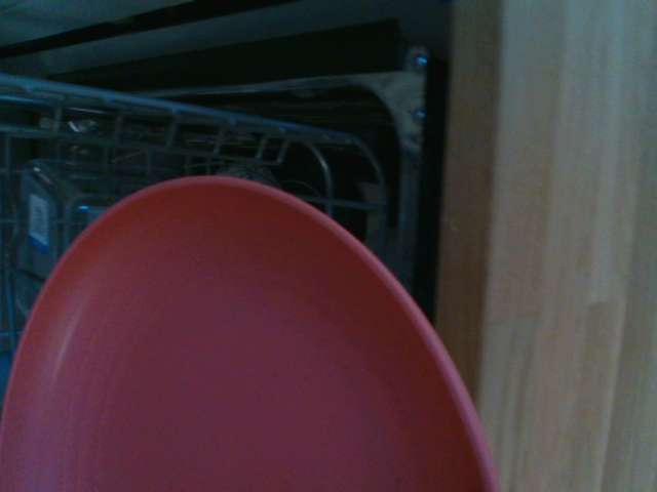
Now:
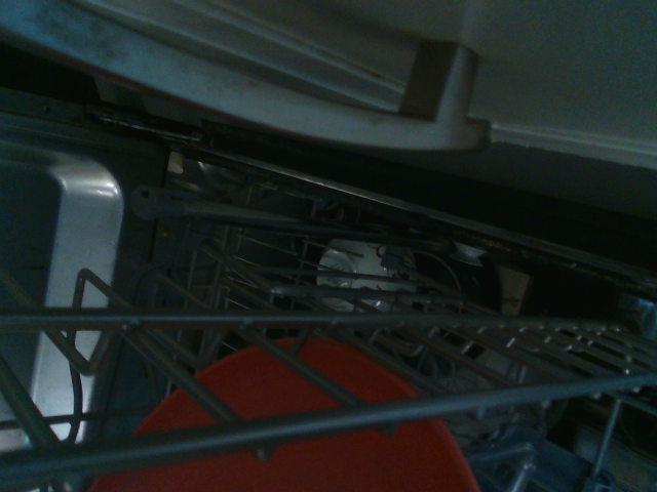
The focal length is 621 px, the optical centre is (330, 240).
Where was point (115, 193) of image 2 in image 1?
out of view
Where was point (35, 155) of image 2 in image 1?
out of view
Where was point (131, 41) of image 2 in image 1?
out of view
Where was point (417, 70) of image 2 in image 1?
out of view
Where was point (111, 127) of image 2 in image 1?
out of view
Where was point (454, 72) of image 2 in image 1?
out of view
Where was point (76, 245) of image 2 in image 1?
out of view
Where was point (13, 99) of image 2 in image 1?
out of view
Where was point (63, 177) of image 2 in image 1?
out of view
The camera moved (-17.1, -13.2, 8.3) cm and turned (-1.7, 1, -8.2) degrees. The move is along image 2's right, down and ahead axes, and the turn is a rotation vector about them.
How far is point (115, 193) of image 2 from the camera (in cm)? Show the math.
In image 1: out of view, so can't triangulate
Depth by eye ~ 61.9 cm
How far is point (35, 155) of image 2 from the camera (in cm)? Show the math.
In image 1: out of view, so can't triangulate
Depth by eye ~ 56.2 cm
